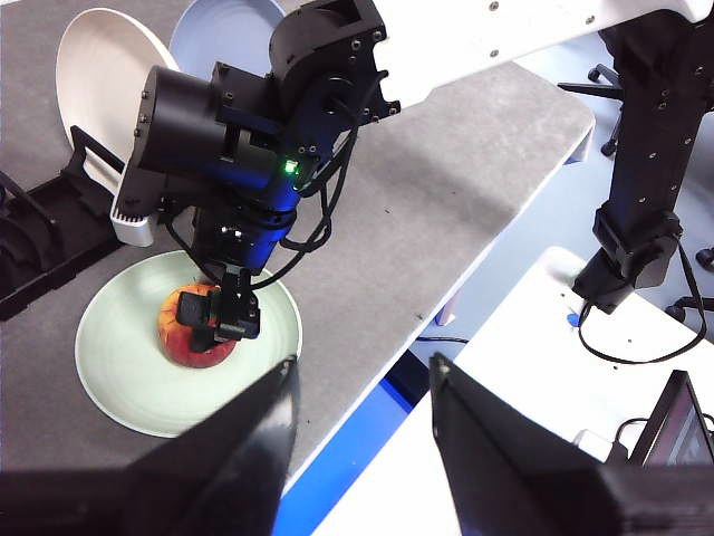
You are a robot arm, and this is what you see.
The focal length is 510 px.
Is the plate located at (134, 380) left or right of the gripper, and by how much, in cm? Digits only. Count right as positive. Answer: -21.1
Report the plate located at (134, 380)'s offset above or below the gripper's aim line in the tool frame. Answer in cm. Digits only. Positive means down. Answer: 18.7
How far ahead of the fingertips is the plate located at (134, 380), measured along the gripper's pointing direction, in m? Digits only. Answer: 0.294
